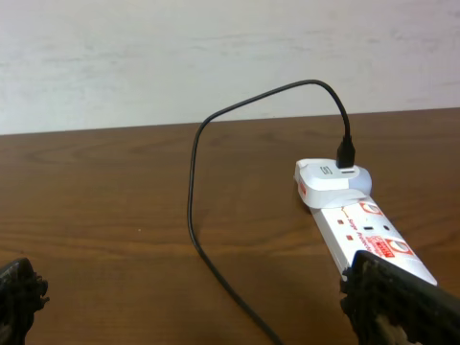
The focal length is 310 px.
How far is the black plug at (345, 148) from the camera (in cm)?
32.0
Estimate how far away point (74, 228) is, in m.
0.374
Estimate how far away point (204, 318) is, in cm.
25.8
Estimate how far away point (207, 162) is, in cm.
47.6
